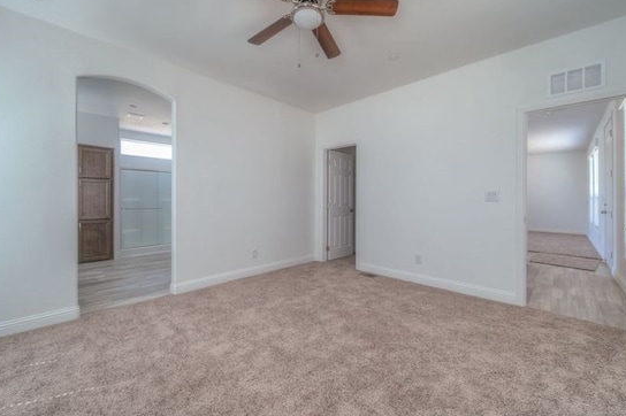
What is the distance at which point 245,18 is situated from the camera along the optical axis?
254 cm

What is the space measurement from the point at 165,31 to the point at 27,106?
4.66 feet

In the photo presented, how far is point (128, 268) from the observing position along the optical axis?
5018 mm

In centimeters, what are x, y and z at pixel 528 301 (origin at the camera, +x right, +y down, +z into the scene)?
(247, 107, 320)

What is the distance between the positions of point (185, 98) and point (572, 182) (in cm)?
1165

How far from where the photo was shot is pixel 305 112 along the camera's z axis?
5221mm

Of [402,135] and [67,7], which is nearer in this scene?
[67,7]

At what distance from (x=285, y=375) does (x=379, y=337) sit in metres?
0.90

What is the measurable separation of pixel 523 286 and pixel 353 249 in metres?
3.31

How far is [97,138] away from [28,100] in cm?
340

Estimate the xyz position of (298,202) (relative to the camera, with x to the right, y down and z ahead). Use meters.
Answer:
(-0.26, -0.10, 5.15)

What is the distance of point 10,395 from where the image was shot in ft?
5.83

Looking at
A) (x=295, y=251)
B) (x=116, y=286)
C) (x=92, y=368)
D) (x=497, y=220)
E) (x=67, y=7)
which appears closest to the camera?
(x=92, y=368)

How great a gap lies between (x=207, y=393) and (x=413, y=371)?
4.40ft

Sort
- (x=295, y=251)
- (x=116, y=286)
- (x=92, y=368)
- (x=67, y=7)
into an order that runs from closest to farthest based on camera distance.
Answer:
(x=92, y=368) < (x=67, y=7) < (x=116, y=286) < (x=295, y=251)

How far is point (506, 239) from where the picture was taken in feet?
10.3

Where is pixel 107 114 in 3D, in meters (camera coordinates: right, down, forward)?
(-3.94, -1.81, 5.46)

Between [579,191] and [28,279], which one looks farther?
[579,191]

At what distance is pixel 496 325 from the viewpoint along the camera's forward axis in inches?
103

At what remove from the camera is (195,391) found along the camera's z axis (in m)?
1.79

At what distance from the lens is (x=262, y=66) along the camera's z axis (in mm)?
3449

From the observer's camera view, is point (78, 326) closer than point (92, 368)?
No

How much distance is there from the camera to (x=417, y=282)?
3944 mm
